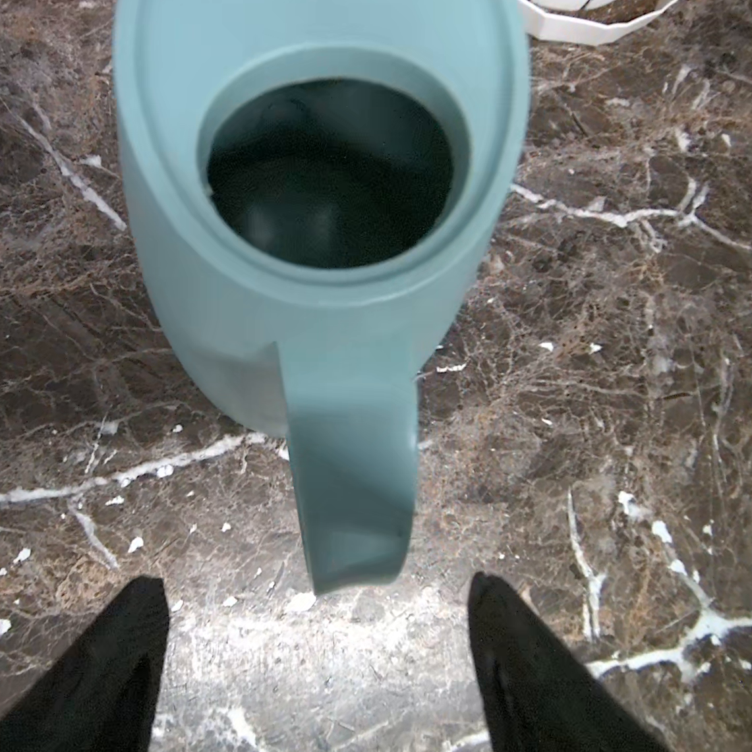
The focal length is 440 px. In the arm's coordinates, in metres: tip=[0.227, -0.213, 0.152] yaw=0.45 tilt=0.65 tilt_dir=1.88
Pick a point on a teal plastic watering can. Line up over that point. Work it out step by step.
Teal plastic watering can: at (325, 316)
Going straight down, the gripper lands at: (288, 496)
Offset right in the image ≈ 0.000 m
Offset up in the image ≈ 0.052 m
Image right, in the arm's axes = (cos(yaw), sin(yaw)) = (cos(0.45), sin(0.45)) = (0.900, 0.435)
Image up, in the arm's axes = (-sin(yaw), cos(yaw)) = (-0.435, 0.900)
Move = offset right * image right + offset up * image up = 0.000 * (0.900, 0.435) + 0.052 * (-0.435, 0.900) = (-0.023, 0.047) m
New position = tip + move = (0.227, -0.213) + (-0.023, 0.047) = (0.204, -0.166) m
Length of the move = sqrt((-0.023)^2 + 0.047^2) = 0.052 m
Lined up before the move (within 0.02 m)? 0.052 >= 0.02, so no
